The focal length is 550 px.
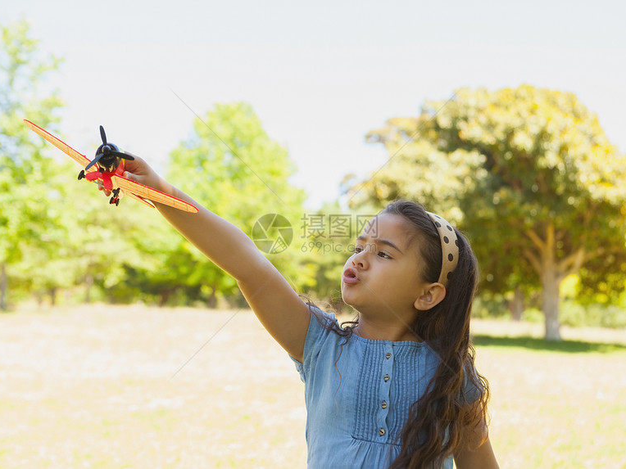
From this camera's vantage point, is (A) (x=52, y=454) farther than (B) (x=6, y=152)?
No

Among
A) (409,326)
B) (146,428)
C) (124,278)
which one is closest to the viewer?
(409,326)

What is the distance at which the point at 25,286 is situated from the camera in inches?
1073

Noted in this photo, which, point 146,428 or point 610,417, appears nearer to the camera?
point 146,428

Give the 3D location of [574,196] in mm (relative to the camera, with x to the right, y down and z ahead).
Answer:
(5712, -841, 12076)

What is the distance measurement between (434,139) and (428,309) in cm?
1306

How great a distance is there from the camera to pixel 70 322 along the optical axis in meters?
12.8

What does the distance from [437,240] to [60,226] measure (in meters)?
15.1

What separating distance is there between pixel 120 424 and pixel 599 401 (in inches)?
207

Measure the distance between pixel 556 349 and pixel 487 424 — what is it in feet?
40.0

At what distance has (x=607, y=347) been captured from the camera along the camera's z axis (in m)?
14.4

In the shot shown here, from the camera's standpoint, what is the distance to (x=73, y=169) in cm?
1498

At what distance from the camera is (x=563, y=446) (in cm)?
451

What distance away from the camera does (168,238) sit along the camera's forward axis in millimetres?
21040

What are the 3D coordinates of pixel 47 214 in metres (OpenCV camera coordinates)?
(-6.77, -0.52, 14.20)

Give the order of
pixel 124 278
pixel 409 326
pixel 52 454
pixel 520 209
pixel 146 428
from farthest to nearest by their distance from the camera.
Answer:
pixel 124 278
pixel 520 209
pixel 146 428
pixel 52 454
pixel 409 326

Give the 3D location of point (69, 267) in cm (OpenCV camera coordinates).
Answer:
(-1066, 143, 2430)

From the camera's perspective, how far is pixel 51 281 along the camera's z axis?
2519 centimetres

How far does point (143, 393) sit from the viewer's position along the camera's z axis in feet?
20.4

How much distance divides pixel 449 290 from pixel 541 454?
346 cm

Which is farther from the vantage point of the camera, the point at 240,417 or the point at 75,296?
the point at 75,296

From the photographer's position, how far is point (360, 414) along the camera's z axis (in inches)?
52.7

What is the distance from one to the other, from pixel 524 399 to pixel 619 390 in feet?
6.19
